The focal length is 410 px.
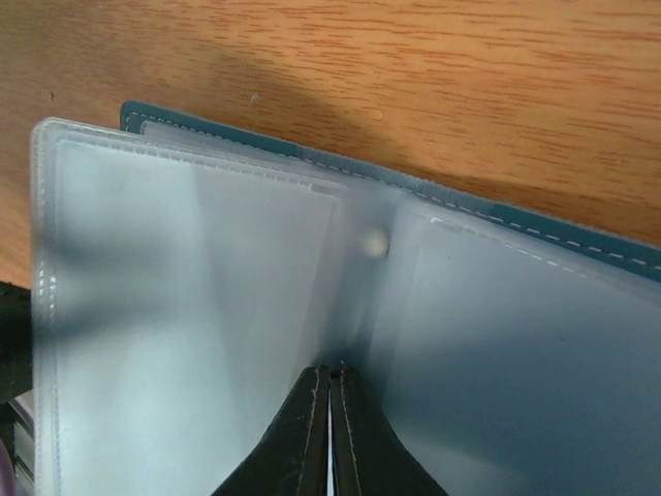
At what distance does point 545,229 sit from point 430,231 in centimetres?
1.9

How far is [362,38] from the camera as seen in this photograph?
0.274ft

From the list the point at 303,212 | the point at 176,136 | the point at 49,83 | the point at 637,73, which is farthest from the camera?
the point at 49,83

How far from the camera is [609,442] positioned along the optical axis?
6.4 centimetres

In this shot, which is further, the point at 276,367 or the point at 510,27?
the point at 276,367

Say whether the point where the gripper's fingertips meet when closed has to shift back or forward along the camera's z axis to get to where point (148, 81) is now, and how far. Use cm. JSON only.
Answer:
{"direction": "forward", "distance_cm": 2.6}

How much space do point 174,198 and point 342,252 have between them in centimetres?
4.1

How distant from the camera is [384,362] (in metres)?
0.08

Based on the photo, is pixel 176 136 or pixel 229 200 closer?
pixel 229 200

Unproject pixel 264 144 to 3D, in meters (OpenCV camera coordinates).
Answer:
(-0.015, -0.025, 0.100)

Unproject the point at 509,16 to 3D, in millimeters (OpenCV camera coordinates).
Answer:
(31, -39, 69)

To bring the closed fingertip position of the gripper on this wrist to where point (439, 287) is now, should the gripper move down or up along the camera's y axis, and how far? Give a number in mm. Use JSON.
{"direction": "up", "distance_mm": 26}

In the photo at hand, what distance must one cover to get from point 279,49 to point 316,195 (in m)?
0.04

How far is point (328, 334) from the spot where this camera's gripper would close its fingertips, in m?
0.02

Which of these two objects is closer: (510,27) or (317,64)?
(510,27)

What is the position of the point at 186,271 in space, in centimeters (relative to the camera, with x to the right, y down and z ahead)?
(-3.3, 0.6, 9.5)

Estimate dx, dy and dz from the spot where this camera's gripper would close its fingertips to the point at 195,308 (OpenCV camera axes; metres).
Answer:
(-0.032, -0.019, 0.001)

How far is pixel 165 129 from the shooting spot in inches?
4.59

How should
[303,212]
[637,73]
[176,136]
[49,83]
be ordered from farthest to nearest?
[49,83], [176,136], [303,212], [637,73]

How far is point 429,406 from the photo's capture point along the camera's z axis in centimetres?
7.9

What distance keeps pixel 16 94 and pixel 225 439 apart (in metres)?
0.17

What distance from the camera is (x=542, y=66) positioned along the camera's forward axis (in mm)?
67

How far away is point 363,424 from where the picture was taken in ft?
0.21

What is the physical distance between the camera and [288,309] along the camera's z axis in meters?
0.09

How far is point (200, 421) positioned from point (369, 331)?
0.172 ft

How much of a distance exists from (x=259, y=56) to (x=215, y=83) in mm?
16

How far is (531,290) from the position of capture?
0.220 ft
